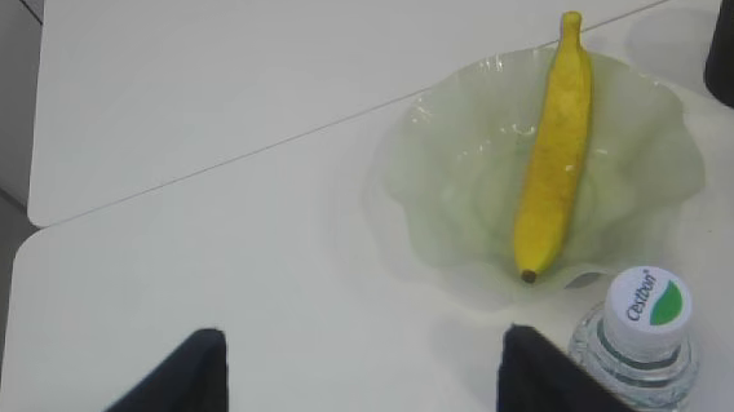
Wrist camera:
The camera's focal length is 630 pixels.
Would advancing the gripper 19 centimetres along its pointing direction leave the fingertips short of the point level with the pale green plate at pixel (440, 162)? Answer yes or no.
Yes
In comparison with the banana, is the pale green plate at pixel (440, 162) positioned left or right in the photo?
Left
